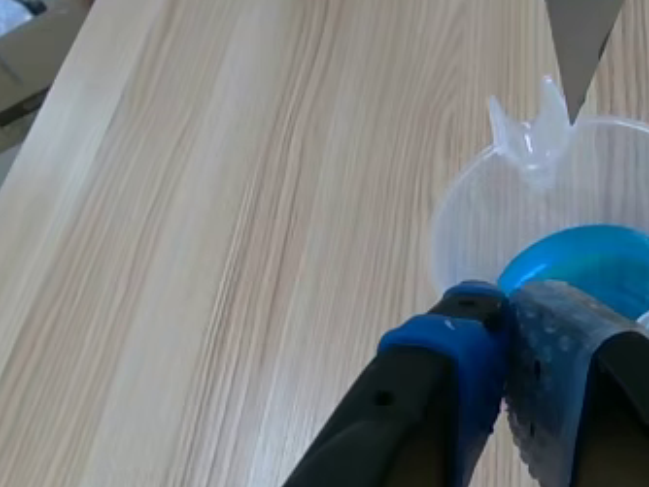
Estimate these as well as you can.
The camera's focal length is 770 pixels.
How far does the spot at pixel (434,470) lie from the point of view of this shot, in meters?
0.084
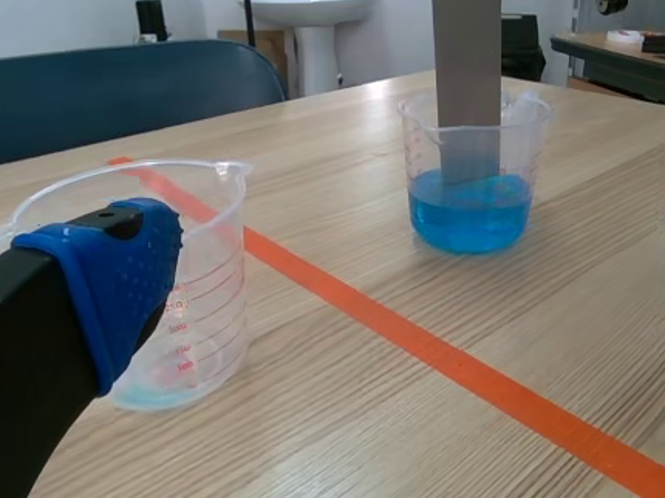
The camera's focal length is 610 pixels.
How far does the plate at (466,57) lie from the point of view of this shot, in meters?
0.357
